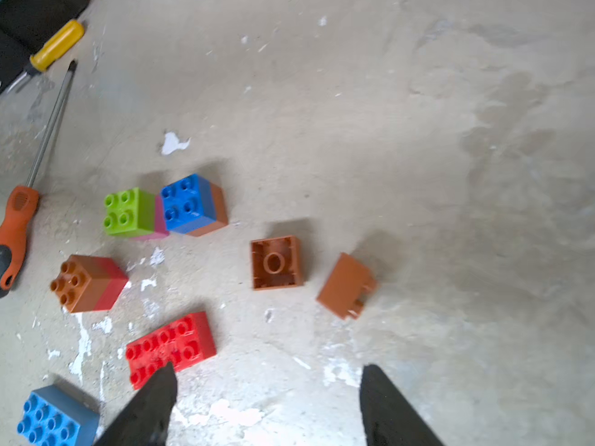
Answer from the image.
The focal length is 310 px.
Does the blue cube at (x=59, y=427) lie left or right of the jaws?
left
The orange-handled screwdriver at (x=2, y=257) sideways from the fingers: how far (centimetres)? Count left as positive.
26.2
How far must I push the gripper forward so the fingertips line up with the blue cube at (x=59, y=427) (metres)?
0.082
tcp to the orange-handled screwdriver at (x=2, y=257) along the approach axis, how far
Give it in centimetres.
18.6
